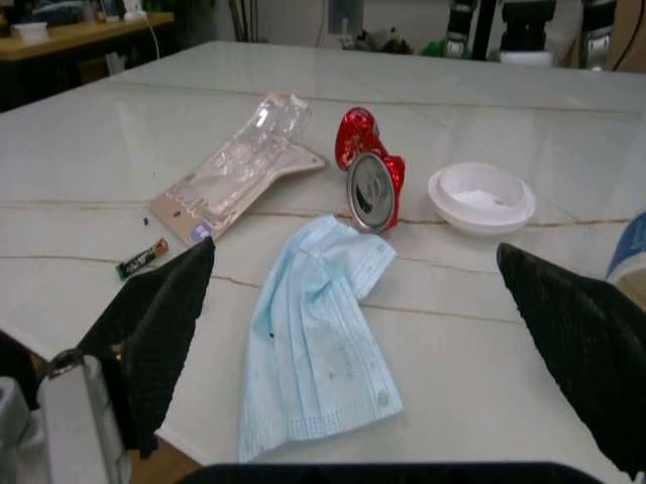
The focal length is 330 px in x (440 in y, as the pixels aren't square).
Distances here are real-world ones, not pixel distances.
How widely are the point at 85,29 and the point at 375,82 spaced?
4.746ft

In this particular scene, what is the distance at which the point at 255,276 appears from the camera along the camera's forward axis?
0.837 ft

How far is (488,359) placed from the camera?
0.19 metres

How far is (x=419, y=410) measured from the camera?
17.5 cm

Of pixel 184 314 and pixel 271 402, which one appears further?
pixel 271 402

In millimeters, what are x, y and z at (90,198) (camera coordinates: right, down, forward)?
(-251, -38, 357)

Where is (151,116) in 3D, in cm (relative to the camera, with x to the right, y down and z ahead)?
(-27.4, -15.8, 53.4)

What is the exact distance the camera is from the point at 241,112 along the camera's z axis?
0.53 m

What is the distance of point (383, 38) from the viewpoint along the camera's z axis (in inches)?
78.34

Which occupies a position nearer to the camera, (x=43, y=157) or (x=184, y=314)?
(x=184, y=314)

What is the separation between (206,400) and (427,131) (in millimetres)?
372

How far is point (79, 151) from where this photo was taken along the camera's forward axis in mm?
446

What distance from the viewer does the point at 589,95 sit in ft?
1.69

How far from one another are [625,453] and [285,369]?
15.2 cm

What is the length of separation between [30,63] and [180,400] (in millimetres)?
1506

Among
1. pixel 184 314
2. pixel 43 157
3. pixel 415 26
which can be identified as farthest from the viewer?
pixel 415 26

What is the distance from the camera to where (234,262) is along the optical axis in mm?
269

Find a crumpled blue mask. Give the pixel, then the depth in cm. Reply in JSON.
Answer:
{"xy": [317, 334], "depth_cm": 21.2}
